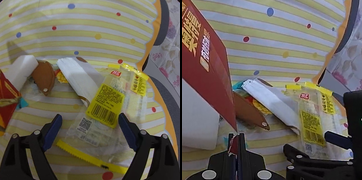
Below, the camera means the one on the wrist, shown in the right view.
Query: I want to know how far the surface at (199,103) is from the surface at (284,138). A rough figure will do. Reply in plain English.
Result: In the real scene, the surface at (199,103) and the surface at (284,138) are separated by 136 mm, point to point.
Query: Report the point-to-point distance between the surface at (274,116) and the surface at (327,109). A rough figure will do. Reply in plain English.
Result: Straight-line distance, the surface at (274,116) to the surface at (327,109): 136 mm.
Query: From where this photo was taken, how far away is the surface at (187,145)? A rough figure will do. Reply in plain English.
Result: The surface at (187,145) has a depth from the camera of 176 mm.
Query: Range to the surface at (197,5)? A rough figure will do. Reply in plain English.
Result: The surface at (197,5) has a depth from the camera of 189 mm.
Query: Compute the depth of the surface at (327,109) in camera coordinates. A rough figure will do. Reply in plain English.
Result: Looking through the camera, the surface at (327,109) is about 364 mm away.
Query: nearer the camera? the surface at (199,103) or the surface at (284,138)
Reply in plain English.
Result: Out of the surface at (199,103) and the surface at (284,138), closest to the camera is the surface at (199,103).
